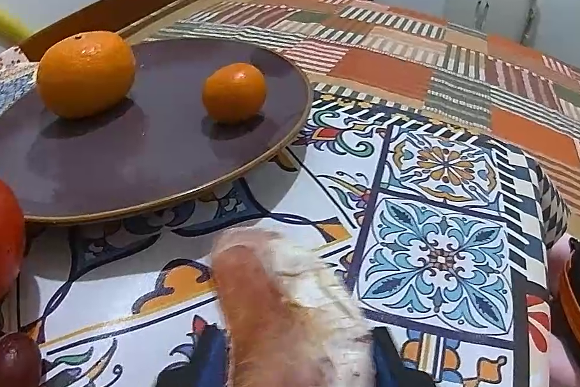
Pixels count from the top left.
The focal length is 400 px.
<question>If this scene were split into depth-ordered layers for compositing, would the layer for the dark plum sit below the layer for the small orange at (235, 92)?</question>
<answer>no</answer>
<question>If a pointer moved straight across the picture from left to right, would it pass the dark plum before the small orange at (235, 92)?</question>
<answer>yes</answer>
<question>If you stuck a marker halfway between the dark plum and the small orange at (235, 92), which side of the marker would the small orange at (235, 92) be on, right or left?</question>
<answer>right</answer>
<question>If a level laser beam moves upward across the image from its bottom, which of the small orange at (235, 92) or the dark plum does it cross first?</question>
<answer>the dark plum</answer>
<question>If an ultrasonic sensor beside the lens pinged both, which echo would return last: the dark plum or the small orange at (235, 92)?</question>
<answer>the small orange</answer>
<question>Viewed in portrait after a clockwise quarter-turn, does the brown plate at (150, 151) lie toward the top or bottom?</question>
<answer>top</answer>
